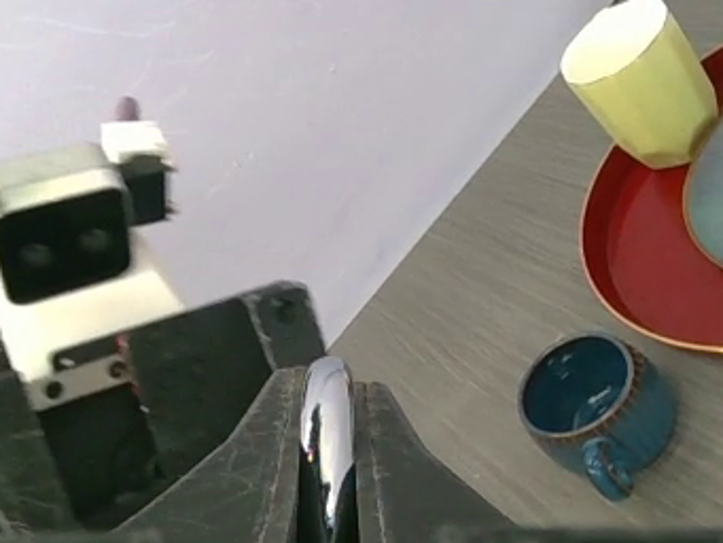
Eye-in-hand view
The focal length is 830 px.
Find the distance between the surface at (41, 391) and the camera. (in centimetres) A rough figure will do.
25 cm, roughly.
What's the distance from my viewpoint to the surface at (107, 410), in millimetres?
It's roughly 260 mm from the lens.
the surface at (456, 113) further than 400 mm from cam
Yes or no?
yes
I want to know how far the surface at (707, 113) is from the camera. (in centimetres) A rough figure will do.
That's 61 cm.
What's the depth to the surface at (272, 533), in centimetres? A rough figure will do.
Estimated at 8 cm.
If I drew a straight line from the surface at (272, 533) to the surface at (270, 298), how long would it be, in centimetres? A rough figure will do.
It comes to 19 cm.
